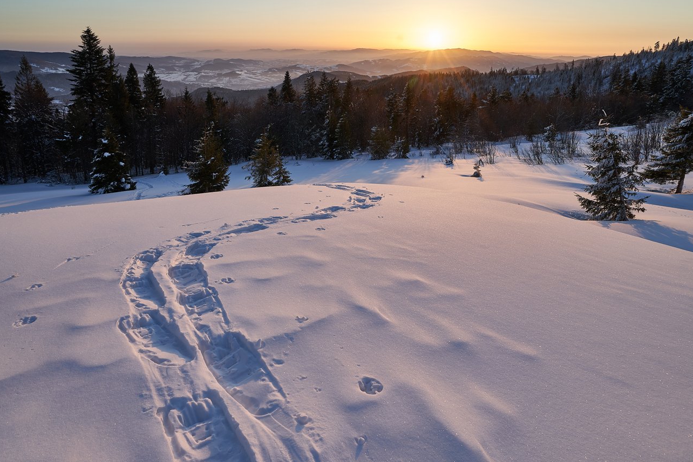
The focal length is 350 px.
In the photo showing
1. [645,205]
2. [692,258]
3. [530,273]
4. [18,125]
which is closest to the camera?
[530,273]

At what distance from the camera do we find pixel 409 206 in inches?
329

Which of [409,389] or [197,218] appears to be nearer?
[409,389]

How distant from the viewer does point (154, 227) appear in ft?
21.0

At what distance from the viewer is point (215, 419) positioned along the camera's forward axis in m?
2.60

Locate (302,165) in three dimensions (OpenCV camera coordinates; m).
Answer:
(-4.94, -7.34, 39.75)

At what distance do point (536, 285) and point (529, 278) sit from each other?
20 centimetres

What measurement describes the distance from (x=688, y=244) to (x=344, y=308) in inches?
325

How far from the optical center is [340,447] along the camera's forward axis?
91.1 inches

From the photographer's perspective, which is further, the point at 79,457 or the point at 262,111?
the point at 262,111

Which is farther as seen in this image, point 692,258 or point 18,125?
point 18,125

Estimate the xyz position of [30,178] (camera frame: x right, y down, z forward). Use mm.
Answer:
(-31795, -5284, 36317)

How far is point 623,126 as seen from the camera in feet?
149

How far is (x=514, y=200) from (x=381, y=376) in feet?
33.8

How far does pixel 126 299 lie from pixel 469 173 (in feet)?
72.4

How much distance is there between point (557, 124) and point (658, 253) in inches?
2091

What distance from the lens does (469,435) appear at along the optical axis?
2351mm

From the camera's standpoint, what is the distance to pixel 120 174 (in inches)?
980

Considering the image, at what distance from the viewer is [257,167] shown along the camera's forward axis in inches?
887

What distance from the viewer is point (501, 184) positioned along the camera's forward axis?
16.9 meters

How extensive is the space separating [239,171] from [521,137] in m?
41.1

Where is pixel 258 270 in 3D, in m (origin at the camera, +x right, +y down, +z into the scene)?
(-1.16, 0.53, 4.67)

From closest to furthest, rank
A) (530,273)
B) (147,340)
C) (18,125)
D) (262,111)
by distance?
(147,340), (530,273), (18,125), (262,111)
